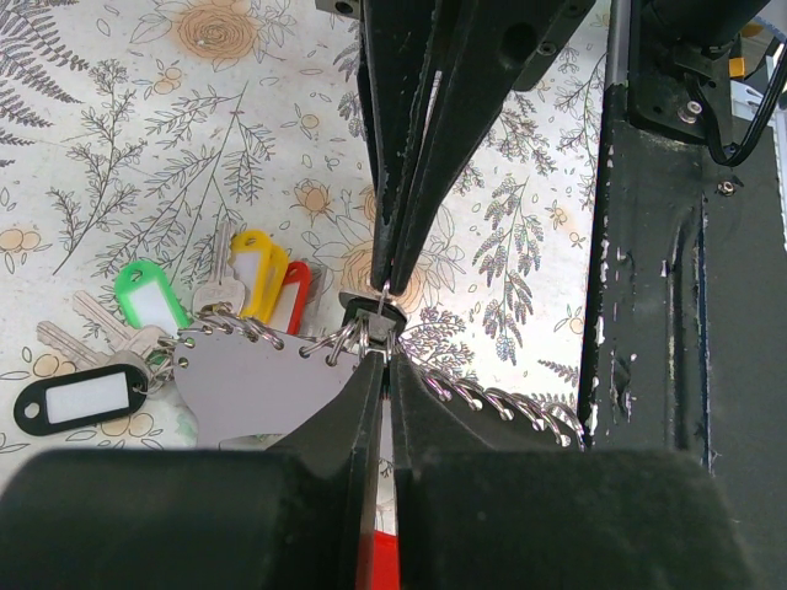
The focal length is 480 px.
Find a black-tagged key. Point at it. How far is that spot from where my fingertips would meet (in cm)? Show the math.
Where the fingertips would meet: pixel (384, 361), depth ≈ 14.9 cm
Black-tagged key: pixel (86, 398), depth ≈ 18.8 cm
Forward = object depth − fingertip depth = 18.8 − 14.9 = 3.9 cm
Right of the fingertips ≈ -11.9 cm
Down from the fingertips ≈ 2.0 cm
Straight-line distance = √(forward² + right² + down²) = √(3.9² + (-11.9)² + 2.0²) = 12.7 cm
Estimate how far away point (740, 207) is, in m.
0.29
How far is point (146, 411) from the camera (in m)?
0.19
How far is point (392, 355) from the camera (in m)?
0.14
